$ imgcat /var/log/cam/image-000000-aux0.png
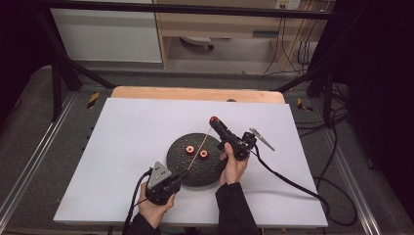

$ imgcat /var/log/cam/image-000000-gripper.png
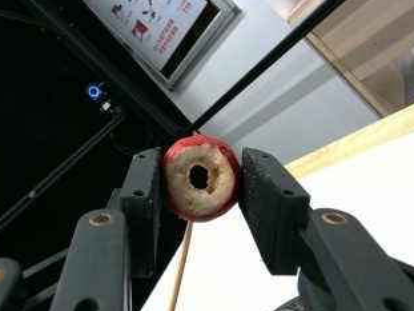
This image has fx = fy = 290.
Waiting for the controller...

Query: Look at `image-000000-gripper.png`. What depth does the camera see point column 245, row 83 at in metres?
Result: Around 1.25m
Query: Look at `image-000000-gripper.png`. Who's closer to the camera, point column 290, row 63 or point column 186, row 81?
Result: Point column 290, row 63
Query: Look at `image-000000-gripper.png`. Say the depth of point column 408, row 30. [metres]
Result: Around 1.25m
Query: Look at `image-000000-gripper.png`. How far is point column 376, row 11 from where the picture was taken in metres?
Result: Around 1.25m
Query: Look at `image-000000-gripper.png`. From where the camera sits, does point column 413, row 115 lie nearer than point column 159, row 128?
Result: Yep
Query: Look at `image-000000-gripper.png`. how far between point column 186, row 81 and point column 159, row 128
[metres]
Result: Around 0.38m
